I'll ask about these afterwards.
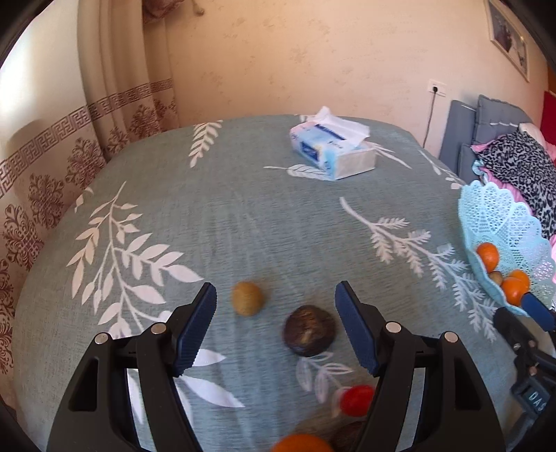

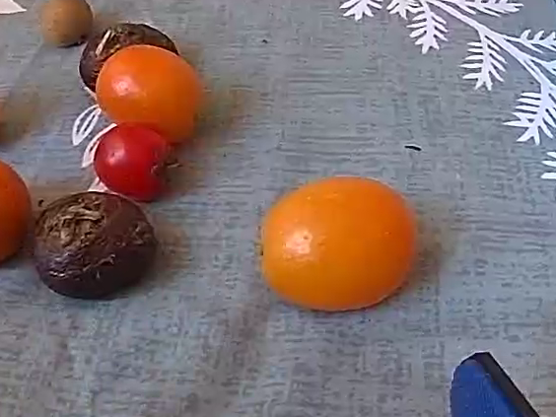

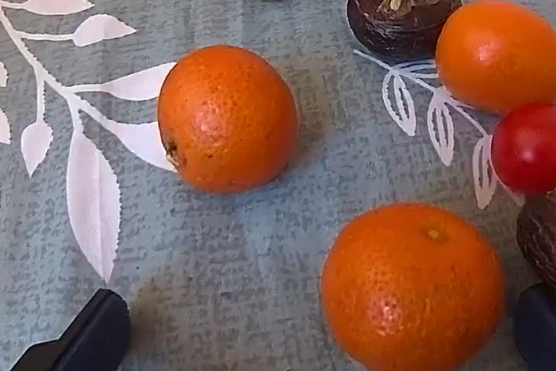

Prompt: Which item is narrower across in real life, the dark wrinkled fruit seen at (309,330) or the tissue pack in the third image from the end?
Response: the dark wrinkled fruit

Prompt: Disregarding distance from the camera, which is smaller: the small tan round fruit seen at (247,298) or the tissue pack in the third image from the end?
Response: the small tan round fruit

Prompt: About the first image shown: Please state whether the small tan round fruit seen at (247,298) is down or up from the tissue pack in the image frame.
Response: down

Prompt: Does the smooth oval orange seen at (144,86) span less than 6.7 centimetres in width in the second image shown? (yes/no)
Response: yes

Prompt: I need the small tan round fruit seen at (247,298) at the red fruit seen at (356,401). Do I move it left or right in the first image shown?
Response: right

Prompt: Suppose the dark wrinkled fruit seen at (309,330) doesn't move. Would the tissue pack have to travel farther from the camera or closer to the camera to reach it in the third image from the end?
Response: closer

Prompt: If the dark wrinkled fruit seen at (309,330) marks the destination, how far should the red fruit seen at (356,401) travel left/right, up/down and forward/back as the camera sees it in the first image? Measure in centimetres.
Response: left 2.9 centimetres, up 4.2 centimetres, forward 3.7 centimetres

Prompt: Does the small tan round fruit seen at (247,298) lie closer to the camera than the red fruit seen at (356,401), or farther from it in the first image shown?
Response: farther

